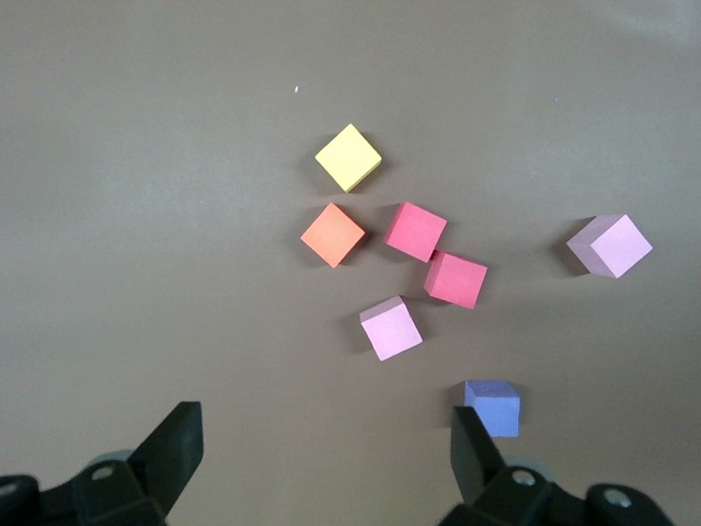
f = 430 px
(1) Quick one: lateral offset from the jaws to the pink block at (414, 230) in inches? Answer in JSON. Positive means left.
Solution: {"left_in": -3.5}
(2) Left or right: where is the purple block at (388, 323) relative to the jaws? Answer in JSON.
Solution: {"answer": "right"}
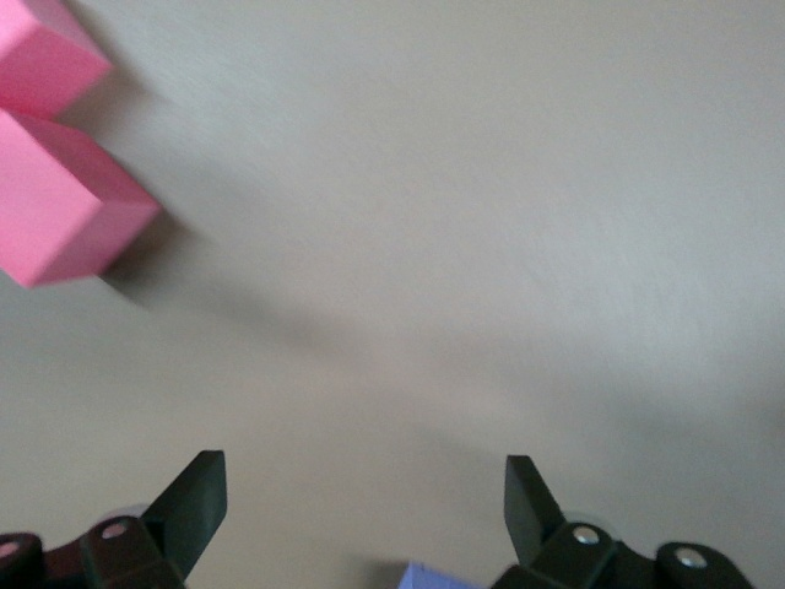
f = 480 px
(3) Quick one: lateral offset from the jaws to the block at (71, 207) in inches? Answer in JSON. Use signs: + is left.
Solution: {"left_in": 5.7}
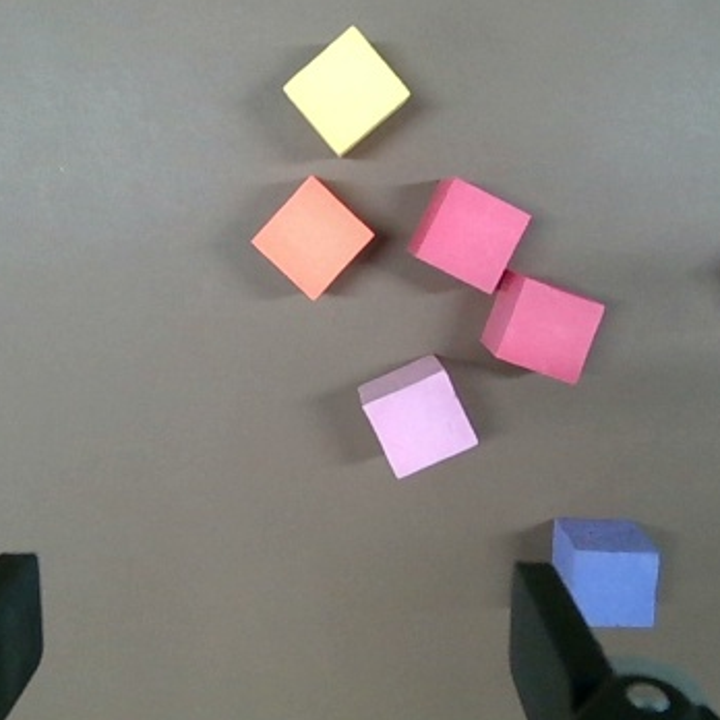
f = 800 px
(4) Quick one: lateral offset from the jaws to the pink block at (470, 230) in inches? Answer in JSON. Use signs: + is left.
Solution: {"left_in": -4.2}
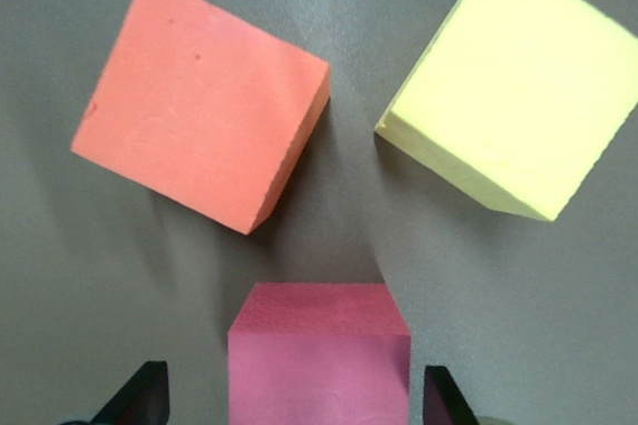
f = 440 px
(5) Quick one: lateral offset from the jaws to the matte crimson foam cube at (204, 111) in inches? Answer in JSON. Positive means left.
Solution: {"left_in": 1.0}
